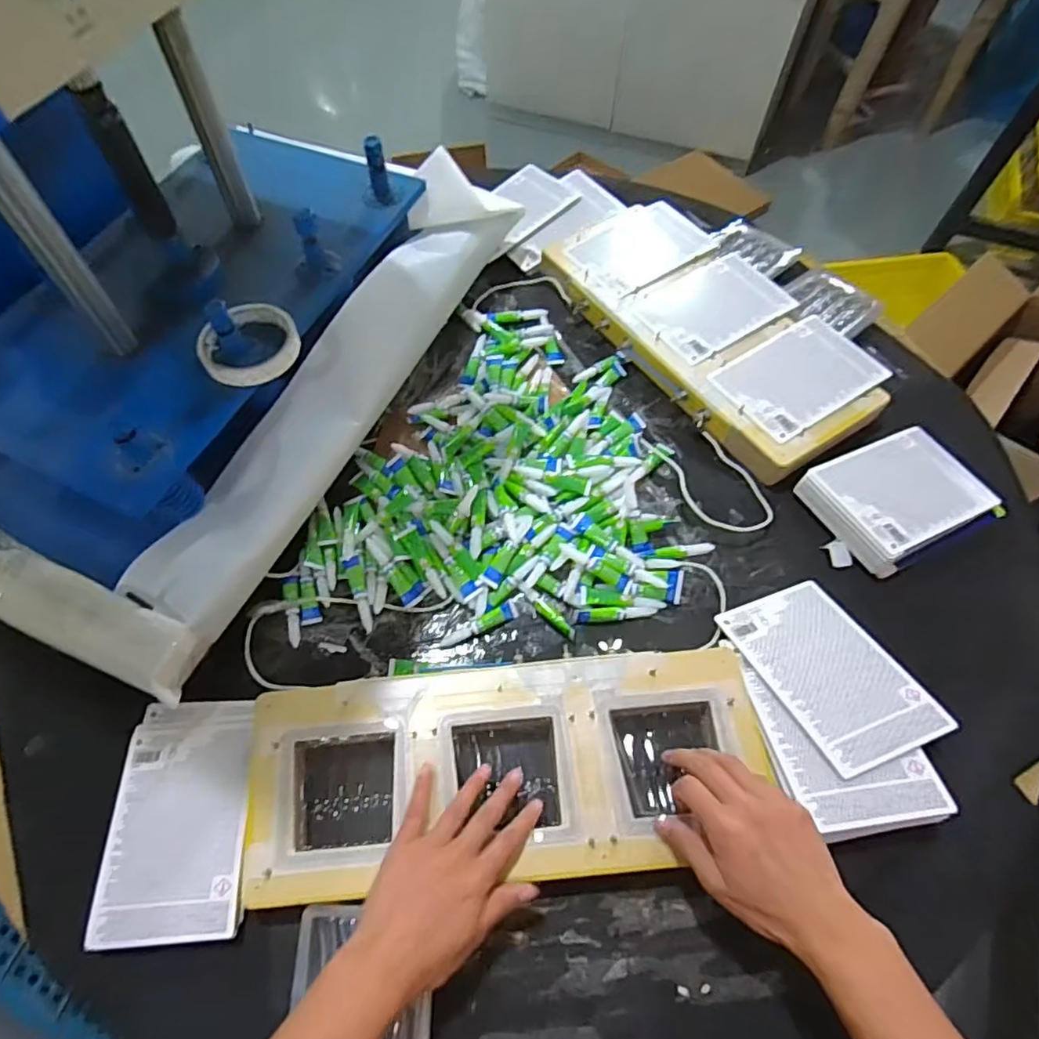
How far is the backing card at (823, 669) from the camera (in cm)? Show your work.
Opposite edges: (766, 595), (900, 757)
True size ≈ 18.8 cm
Size in the image = √((900 − 766)² + (757 − 595)²) = 210 px
Focal length ≈ 580 px
Distance from the camera = focal length × true size ÷ size in the image = 580 × 18.8 ÷ 210 = 51.9 cm
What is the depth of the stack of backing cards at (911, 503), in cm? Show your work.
Opposite edges: (793, 489), (1003, 512)
True size ≈ 21.7 cm
Size in the image = √((1003 − 793)² + (512 − 489)²) = 211 px
Distance from the camera = focal length × true size ÷ size in the image = 580 × 21.7 ÷ 211 = 59.6 cm
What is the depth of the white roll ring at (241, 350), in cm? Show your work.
Opposite edges: (195, 345), (301, 345)
True size ≈ 9.9 cm
Size in the image = 301 − 195 = 106 px
Distance from the camera = focal length × true size ÷ size in the image = 580 × 9.9 ÷ 106 = 54.2 cm
